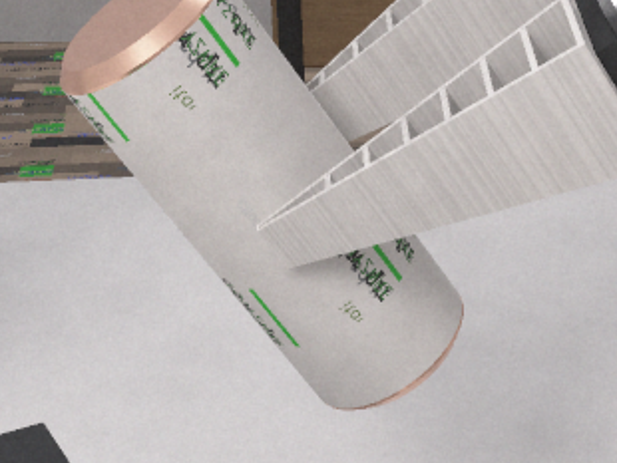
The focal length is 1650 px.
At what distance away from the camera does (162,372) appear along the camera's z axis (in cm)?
70.1

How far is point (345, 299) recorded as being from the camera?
46.1 cm

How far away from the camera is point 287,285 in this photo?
18.02 inches

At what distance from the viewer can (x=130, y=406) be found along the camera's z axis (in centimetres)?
67.7

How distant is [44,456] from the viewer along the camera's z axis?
1.562 ft

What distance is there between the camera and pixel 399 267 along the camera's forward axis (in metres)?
0.47

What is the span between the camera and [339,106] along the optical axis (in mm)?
488

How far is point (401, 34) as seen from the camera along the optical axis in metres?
0.48

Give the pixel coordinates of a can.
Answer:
(241, 165)
